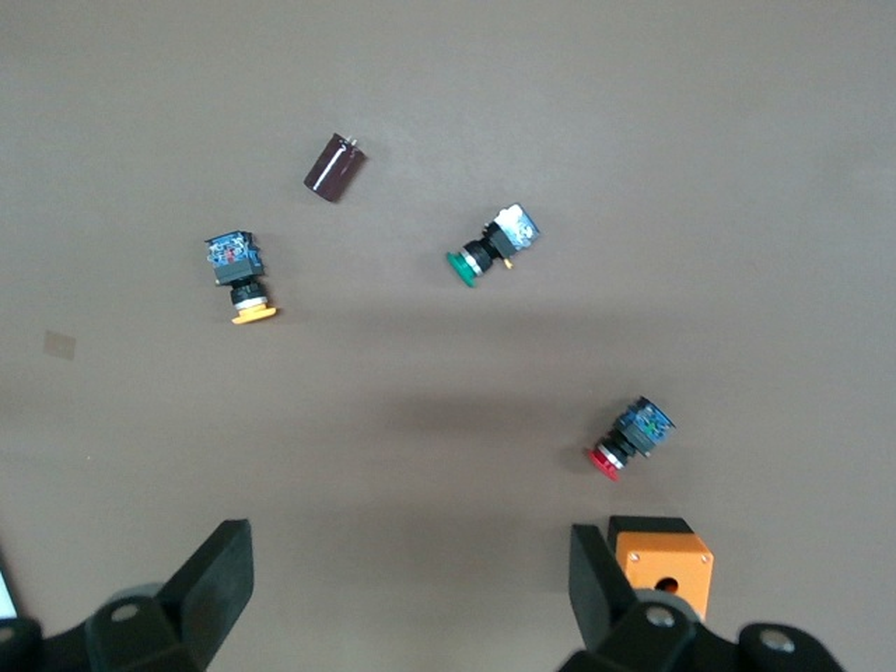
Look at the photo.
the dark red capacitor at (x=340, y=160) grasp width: 1 inch
